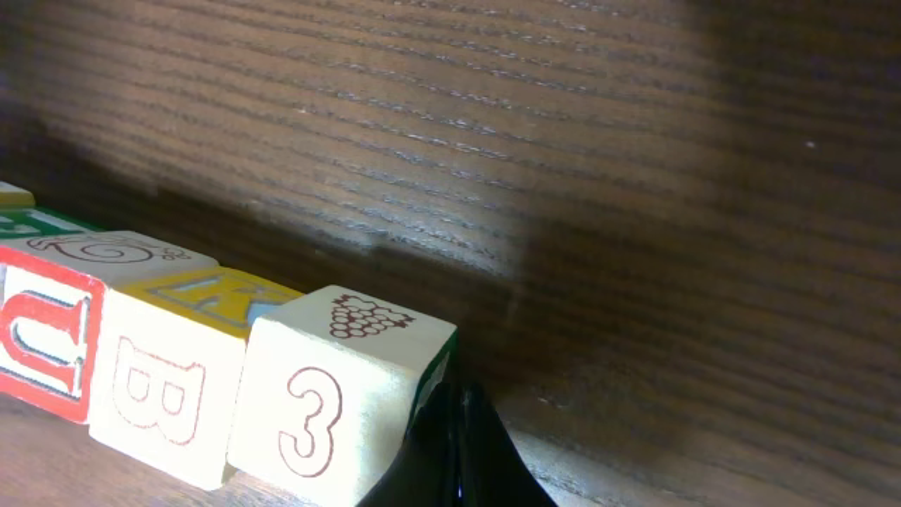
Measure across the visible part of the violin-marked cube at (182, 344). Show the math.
True span ≈ 4.0 cm
Edges: (135, 457), (215, 268)
Span in the image = √((215 − 135)² + (457 − 268)²) = 205 px
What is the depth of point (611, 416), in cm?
9.3
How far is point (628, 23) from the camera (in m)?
0.084
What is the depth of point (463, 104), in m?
0.093
